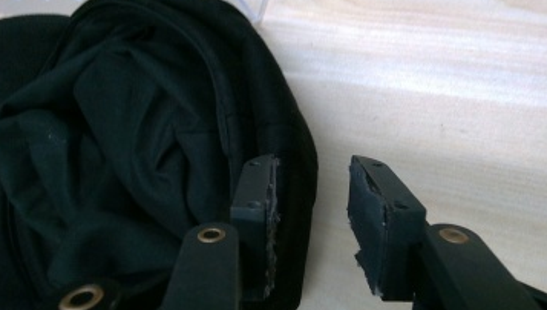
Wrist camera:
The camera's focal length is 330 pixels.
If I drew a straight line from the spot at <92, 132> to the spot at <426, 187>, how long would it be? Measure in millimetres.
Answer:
The 3D distance between the spot at <92, 132> and the spot at <426, 187> comes to 187 mm.
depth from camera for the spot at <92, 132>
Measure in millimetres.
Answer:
The camera is separated from the spot at <92, 132> by 194 mm.
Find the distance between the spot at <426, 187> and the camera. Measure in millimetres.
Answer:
Seen from the camera, the spot at <426, 187> lies at a depth of 168 mm.
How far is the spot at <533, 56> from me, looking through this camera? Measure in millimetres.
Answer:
The spot at <533, 56> sits 162 mm from the camera.
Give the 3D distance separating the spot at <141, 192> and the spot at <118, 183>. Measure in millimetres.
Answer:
A string stretched from the spot at <141, 192> to the spot at <118, 183> would measure 23 mm.
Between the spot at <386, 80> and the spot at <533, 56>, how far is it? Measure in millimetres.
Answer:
Between the spot at <533, 56> and the spot at <386, 80>, the distance is 71 mm.
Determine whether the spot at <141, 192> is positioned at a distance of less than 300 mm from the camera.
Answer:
Yes.
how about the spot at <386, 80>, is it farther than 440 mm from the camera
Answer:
No.
